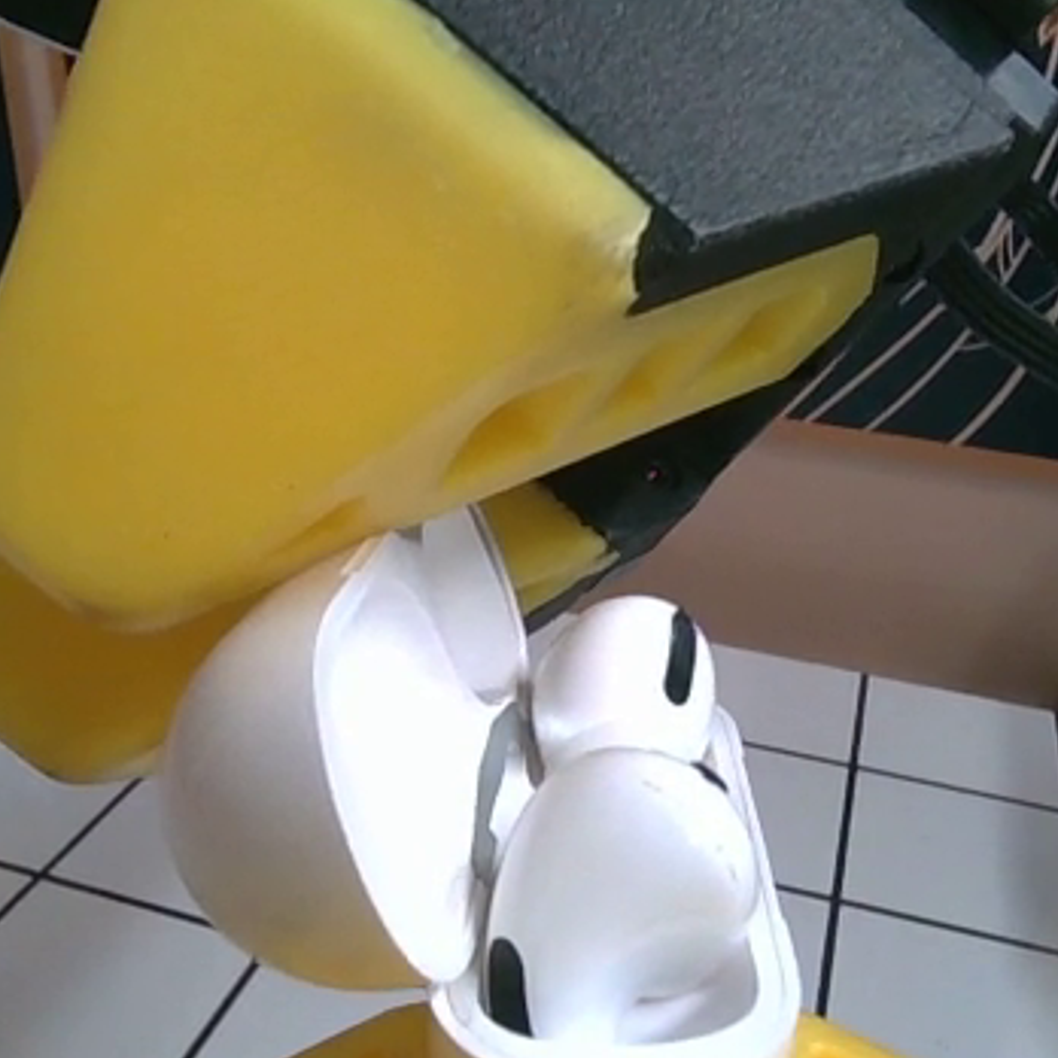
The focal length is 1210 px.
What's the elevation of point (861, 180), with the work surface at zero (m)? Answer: Its height is 0.313 m.
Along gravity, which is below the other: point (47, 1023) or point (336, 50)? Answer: It's point (47, 1023).
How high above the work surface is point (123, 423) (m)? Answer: It's 0.300 m up.
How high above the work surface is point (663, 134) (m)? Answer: It's 0.315 m up.
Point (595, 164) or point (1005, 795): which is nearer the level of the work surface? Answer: Point (1005, 795) is lower.
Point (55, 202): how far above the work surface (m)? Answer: Its height is 0.310 m.
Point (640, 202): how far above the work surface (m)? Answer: Its height is 0.312 m.
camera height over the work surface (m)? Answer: It's 0.323 m up.
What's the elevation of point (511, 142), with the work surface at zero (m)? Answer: It's 0.315 m up.
